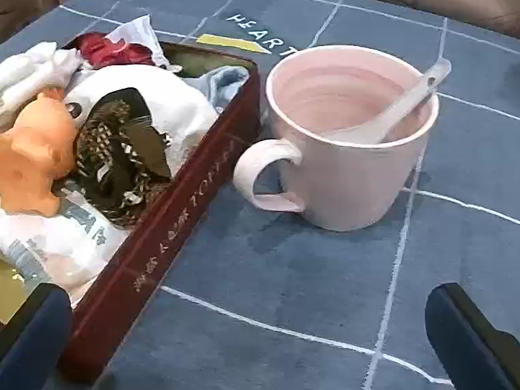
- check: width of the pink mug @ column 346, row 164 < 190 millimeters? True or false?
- True
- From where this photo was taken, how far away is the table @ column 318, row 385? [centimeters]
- About 18.1 centimeters
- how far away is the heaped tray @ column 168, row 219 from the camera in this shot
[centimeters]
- About 21.8 centimeters
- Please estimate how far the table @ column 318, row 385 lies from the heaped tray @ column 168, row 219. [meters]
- About 0.114 meters
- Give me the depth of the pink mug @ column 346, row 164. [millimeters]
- About 202 millimeters
